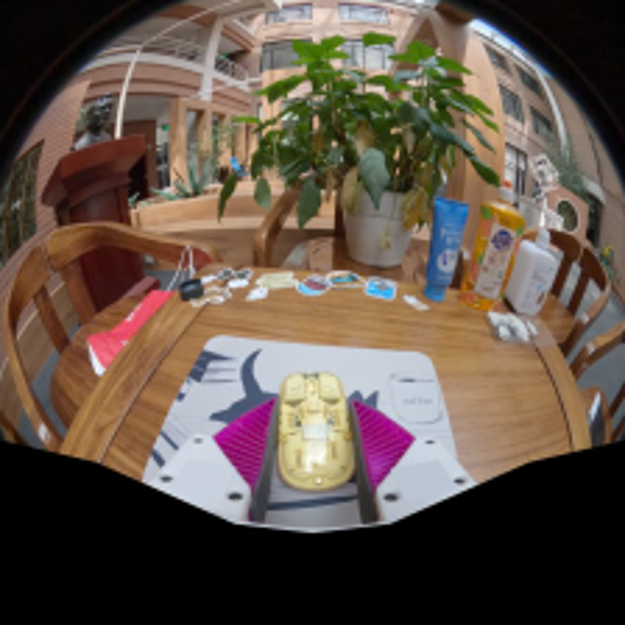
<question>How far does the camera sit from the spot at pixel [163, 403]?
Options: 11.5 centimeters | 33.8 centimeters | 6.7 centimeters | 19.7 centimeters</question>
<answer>19.7 centimeters</answer>
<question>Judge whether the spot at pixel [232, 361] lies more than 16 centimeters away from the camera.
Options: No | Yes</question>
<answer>Yes</answer>
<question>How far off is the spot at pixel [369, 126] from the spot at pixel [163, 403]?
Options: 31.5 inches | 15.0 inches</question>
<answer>31.5 inches</answer>
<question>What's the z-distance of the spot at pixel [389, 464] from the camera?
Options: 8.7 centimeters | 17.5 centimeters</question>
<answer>8.7 centimeters</answer>
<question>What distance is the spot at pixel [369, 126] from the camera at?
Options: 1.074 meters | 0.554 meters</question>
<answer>0.554 meters</answer>
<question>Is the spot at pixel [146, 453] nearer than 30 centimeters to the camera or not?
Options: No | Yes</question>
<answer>Yes</answer>
